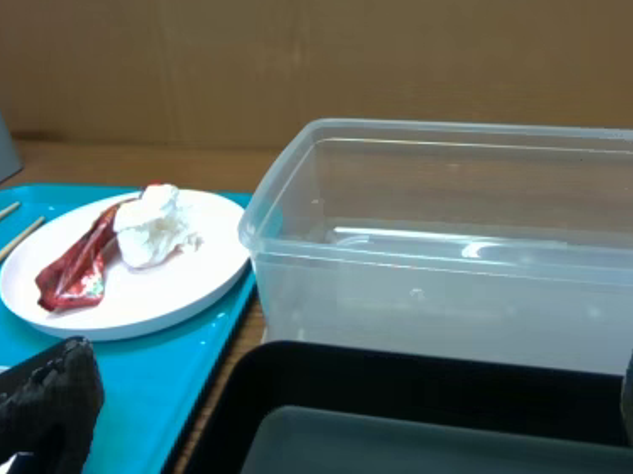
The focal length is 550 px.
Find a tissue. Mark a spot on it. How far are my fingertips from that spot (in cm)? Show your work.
Where the fingertips would meet: at (357, 369), depth ≈ 9.5 cm
Tissue: at (158, 224), depth ≈ 42.4 cm
Forward = object depth − fingertip depth = 42.4 − 9.5 = 32.9 cm
Right of the fingertips ≈ -15.5 cm
Down from the fingertips ≈ 0.9 cm
Straight-line distance = √(forward² + right² + down²) = √(32.9² + (-15.5)² + 0.9²) = 36.4 cm
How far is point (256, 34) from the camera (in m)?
0.60
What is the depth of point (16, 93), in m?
0.68
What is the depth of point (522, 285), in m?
0.28
